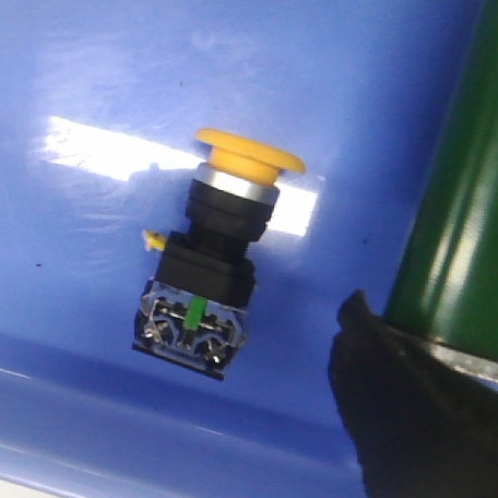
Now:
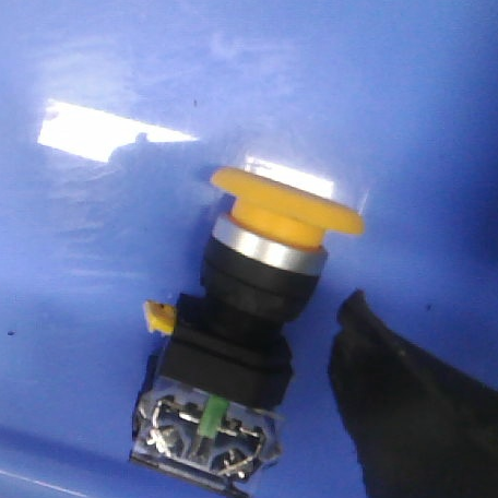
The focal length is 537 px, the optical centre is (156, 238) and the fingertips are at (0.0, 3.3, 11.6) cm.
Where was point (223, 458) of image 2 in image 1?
[203, 345]
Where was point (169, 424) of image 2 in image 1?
[163, 319]
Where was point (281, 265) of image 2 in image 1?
[245, 196]
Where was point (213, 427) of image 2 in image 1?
[195, 321]
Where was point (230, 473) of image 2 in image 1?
[209, 357]
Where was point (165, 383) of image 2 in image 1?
[159, 287]
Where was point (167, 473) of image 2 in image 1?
[161, 358]
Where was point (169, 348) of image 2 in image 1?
[162, 260]
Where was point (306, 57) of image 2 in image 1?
[266, 47]
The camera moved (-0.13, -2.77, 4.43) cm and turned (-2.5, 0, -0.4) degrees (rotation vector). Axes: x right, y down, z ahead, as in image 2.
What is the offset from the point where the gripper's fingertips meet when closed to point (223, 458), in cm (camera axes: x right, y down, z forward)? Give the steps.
In image 1: (203, 345)
Lens distortion: small
Without the rotation = (203, 345) rotated by (2.5, 0, 0.4) degrees = (202, 321)
Disparity in y = 321 − 458 = -137 px
Pixels from centre = 321 − 238 = 83 px
Depth = (focal length × move down − pixels from centre × move ahead) / disparity = (537 × (-2.77) − 83 × 4.43) / (-137) = (-1487.49 − 367.69) / (-137) = -1855.18 / (-137) = 13.5 cm
Right of the camera = (x − centre x) × depth / focal length = (223 − 156) × 13.5 / 537 = 1.7 cm
Down from the camera = (y − centre y) × depth / focal length = (458 − 238) × 13.5 / 537 = 5.5 cm
From the fingertips = (right, down, depth) − fingertips = (1.7, 5.5, 13.5) − (0.0, 3.3, 11.6) = (1.7, 2.2, 1.9) cm
Would the fingertips close on that exact spot? no
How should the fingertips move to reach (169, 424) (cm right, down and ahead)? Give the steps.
In image 1: (163, 319)
Lens distortion: small
Without the rotation = (163, 319) rotated by (2.5, 0, 0.4) degrees = (162, 295)
Disparity in y = 295 − 424 = -129 px
Pixels from centre = 295 − 238 = 57 px
Depth = (focal length × move down − pixels from centre × move ahead) / disparity = (537 × (-2.77) − 57 × 4.43) / (-129) = (-1487.49 − 252.51) / (-129) = -1740 / (-129) = 13.5 cm
Right of the camera = (x − centre x) × depth / focal length = (169 − 156) × 13.5 / 537 = 0.3 cm
Down from the camera = (y − centre y) × depth / focal length = (424 − 238) × 13.5 / 537 = 4.7 cm
From the fingertips = (right, down, depth) − fingertips = (0.3, 4.7, 13.5) − (0.0, 3.3, 11.6) = (0.3, 1.4, 1.9) cm
Would the fingertips close on that exact spot? no
